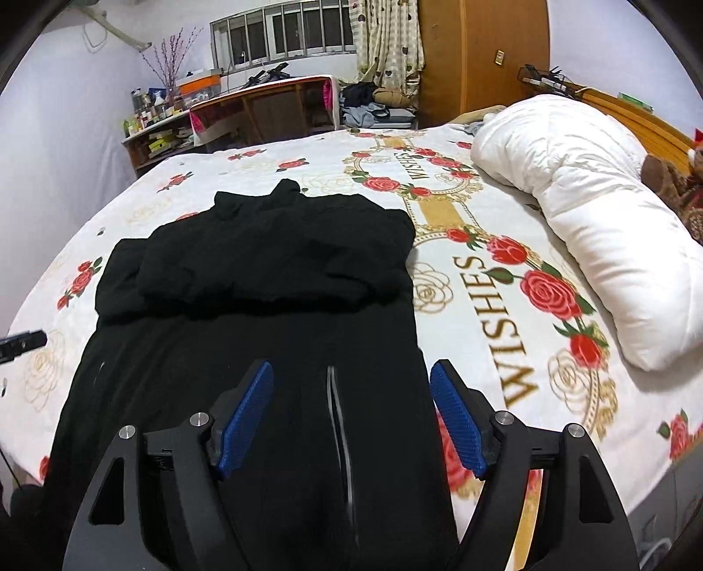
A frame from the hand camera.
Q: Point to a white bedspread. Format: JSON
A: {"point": [483, 308]}
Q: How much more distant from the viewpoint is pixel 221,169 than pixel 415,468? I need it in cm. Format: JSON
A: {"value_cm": 67.7}
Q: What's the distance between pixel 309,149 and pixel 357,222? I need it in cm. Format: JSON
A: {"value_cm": 76.6}
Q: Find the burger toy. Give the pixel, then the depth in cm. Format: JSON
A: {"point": null, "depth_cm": null}
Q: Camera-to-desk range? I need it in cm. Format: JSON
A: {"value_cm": 140.5}
